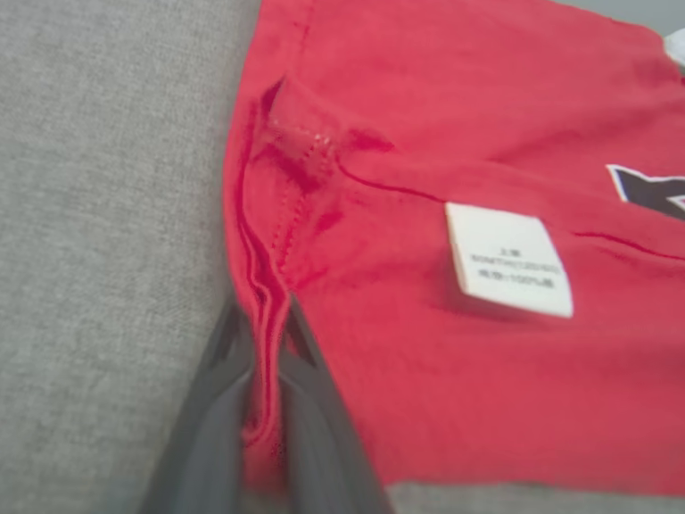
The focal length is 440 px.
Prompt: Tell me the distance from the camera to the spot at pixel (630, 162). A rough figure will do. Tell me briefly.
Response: Close to 0.18 meters.

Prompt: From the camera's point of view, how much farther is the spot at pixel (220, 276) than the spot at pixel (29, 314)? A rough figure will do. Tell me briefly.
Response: 0.02 meters.

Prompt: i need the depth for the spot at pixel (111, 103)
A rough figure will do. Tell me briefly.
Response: 0.11 meters, roughly.

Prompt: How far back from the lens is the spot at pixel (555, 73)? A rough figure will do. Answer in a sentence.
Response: It's 0.19 meters away.

